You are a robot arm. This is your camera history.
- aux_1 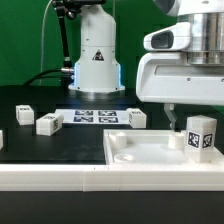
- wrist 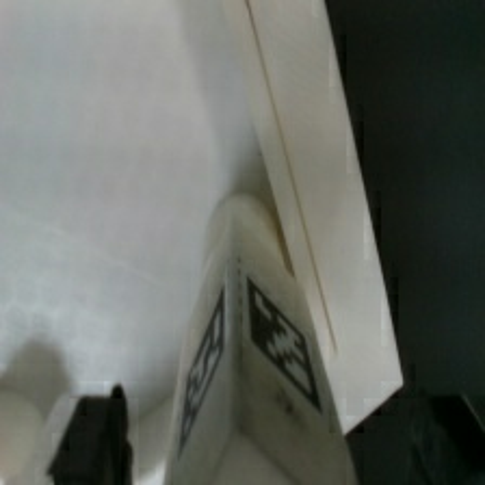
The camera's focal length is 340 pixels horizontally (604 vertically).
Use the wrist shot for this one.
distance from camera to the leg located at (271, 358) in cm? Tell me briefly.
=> The depth is 7.8 cm.
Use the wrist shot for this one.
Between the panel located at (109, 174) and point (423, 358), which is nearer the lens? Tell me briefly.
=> The closer one is the panel located at (109, 174).
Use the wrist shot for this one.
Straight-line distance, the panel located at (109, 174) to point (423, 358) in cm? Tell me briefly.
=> About 14.7 cm apart.
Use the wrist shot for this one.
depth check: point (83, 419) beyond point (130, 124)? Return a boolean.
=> false
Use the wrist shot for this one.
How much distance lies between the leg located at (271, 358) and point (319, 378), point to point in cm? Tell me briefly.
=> They're about 1.9 cm apart.
